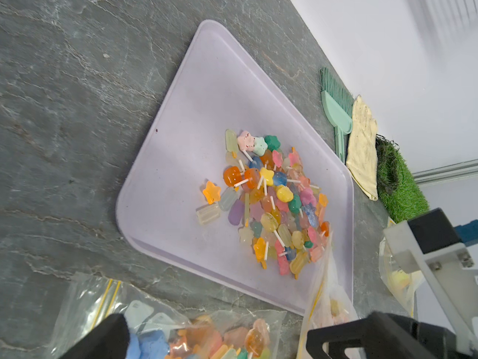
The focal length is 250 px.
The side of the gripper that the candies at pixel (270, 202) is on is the right.
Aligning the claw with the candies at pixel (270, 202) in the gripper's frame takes 36 millimetres to the right and 57 millimetres down.
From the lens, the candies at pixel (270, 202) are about 289 millimetres away.
